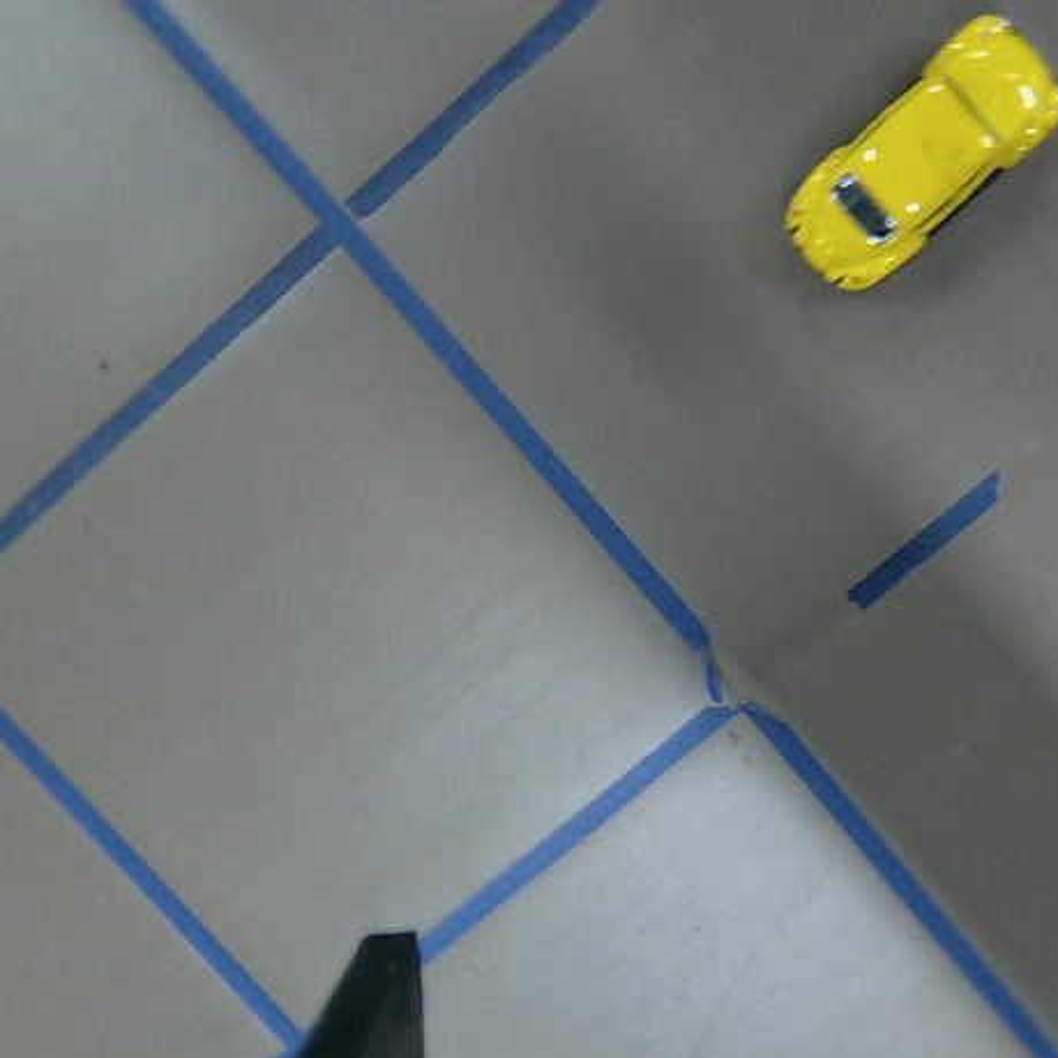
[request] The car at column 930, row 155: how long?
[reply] 4.2 inches
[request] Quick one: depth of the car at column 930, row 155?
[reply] 14.9 inches
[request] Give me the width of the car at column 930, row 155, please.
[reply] 1.7 inches
